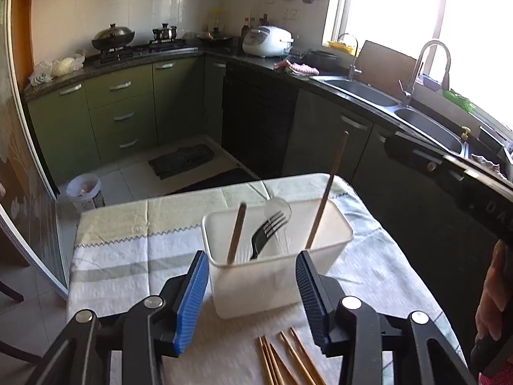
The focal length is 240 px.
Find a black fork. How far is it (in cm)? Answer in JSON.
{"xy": [278, 220], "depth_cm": 25.0}
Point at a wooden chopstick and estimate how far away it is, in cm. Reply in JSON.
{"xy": [319, 378], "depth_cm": 23.6}
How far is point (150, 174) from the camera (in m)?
1.621
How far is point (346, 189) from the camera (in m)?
0.535
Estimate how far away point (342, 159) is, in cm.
100.2
